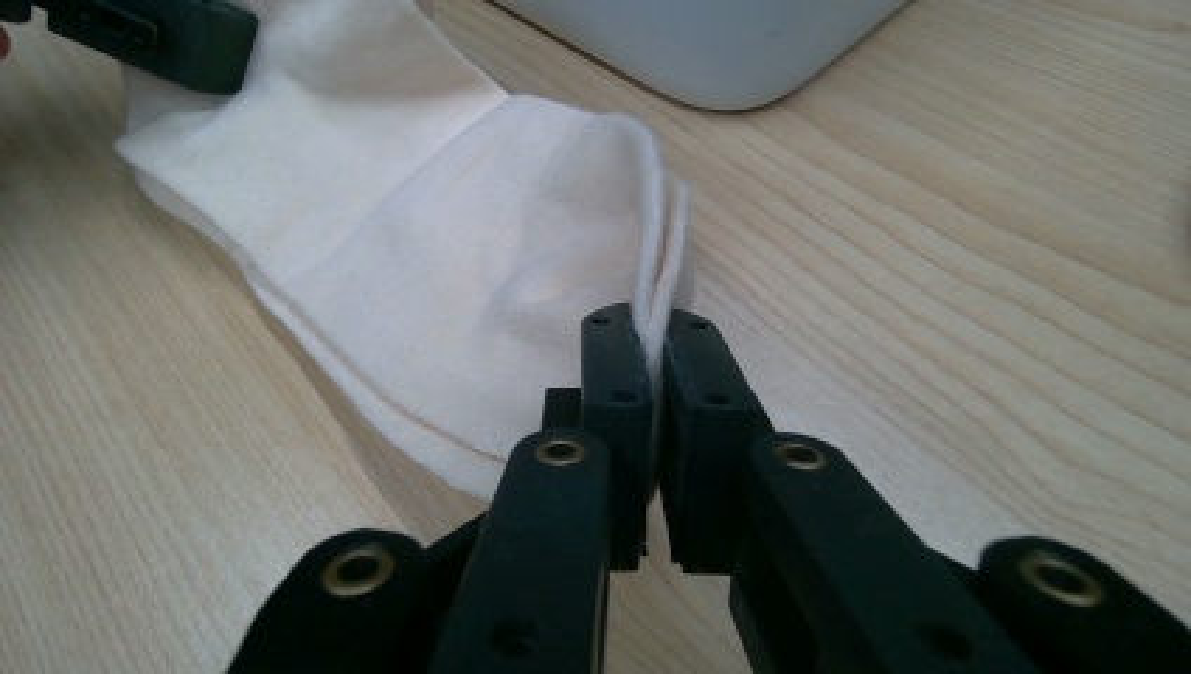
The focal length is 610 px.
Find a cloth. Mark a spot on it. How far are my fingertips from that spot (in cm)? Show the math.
Where the fingertips would meet: at (642, 372), depth ~ 11.2 cm
Cloth: at (436, 212), depth ~ 15.9 cm
Forward = object depth - fingertip depth = 15.9 - 11.2 = 4.7 cm
Right of the fingertips ~ -5.0 cm
Down from the fingertips ~ -3.9 cm
Total distance = sqrt(forward**2 + right**2 + down**2) = sqrt(4.7**2 + (-5.0)**2 + (-3.9)**2) = 7.9 cm
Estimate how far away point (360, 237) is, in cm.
16.1
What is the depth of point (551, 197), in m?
0.147
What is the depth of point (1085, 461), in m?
0.121
